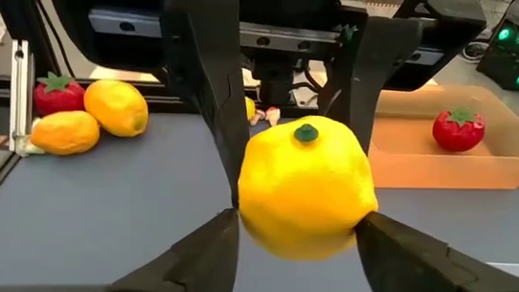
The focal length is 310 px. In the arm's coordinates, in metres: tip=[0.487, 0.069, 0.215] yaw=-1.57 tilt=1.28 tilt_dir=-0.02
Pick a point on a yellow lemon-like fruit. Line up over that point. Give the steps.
Yellow lemon-like fruit: at (66, 132)
Where the gripper would land: (295, 225)
Error right in the picture ≈ -0.254 m
Error up in the picture ≈ 0.263 m
Picture right, in the arm's axes = (cos(yaw), sin(yaw)) = (cos(-1.57), sin(-1.57)) = (0.001, -1.000)
Picture up, in the arm's axes = (-sin(yaw), cos(yaw)) = (1.000, 0.001)
Move = error right × picture right + error up × picture up = -0.254 × (0.001, -1.000) + 0.263 × (1.000, 0.001) = (0.263, 0.254) m
New position = tip + move = (0.487, 0.069) + (0.263, 0.254) = (0.750, 0.323) m
Distance to move = √(0.263² + 0.254²) = 0.366 m
Lined up before moving (within 0.02 m)? 0.366 ≥ 0.02, so no
